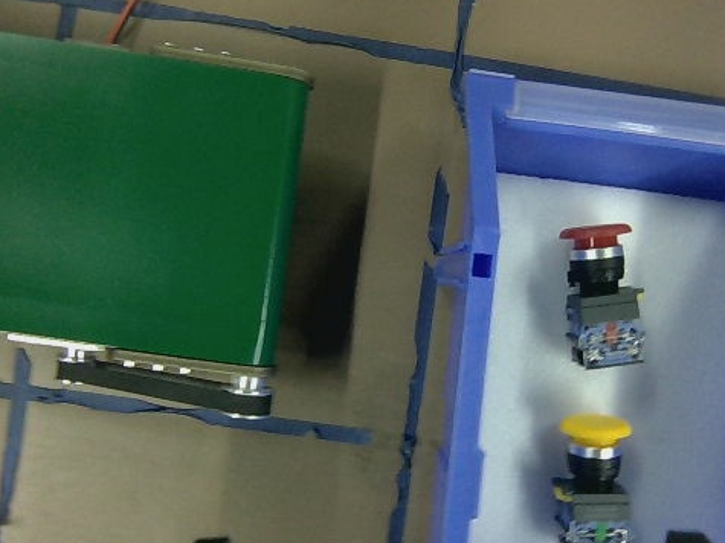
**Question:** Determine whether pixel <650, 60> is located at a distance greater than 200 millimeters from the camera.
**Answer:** Yes.

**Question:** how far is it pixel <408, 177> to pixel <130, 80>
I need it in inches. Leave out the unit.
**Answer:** 6.6

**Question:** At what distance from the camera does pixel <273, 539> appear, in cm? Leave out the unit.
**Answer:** 43.8

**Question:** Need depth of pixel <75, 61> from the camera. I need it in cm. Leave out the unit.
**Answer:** 36.8

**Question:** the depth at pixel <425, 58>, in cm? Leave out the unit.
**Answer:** 44.0

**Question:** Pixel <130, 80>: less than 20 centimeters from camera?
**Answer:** No.

